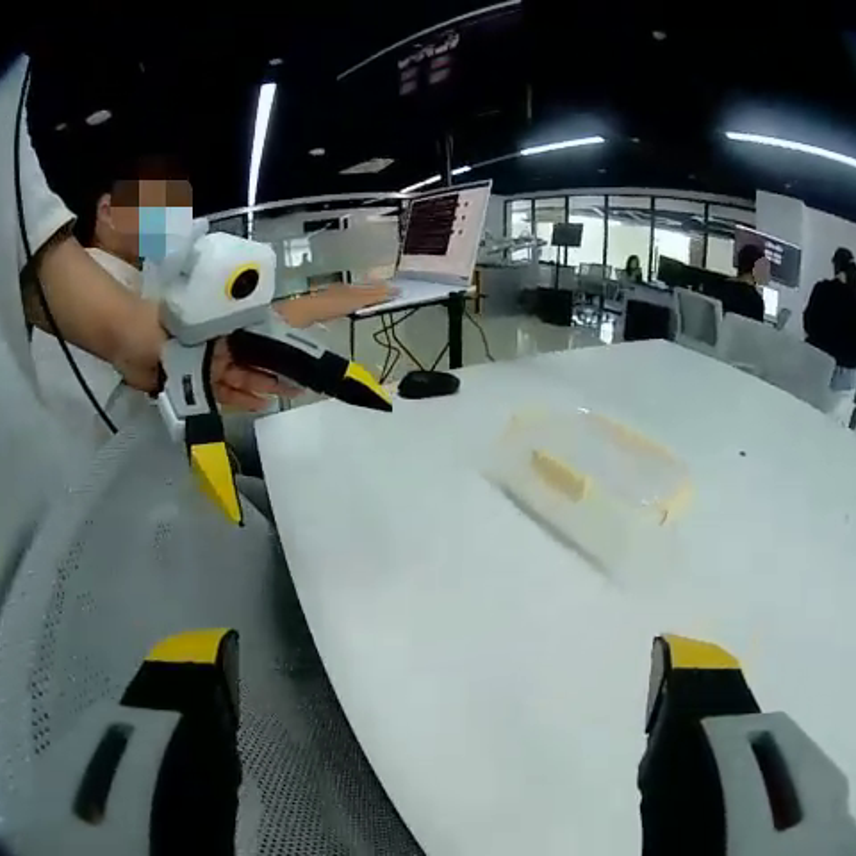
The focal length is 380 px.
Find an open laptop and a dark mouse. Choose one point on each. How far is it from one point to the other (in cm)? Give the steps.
Open laptop: at (444, 232), depth ≈ 74.9 cm
Dark mouse: at (432, 382), depth ≈ 60.4 cm
Offset in the image plane ≈ 38.8 cm
Depth offset = 74.9 − 60.4 = 14.5 cm
Total distance = √(offset in the image plane² + depth offset²) = √(38.8² + 14.5²) = 41.4 cm
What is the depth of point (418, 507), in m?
0.37
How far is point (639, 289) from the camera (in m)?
3.81
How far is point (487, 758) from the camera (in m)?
0.16
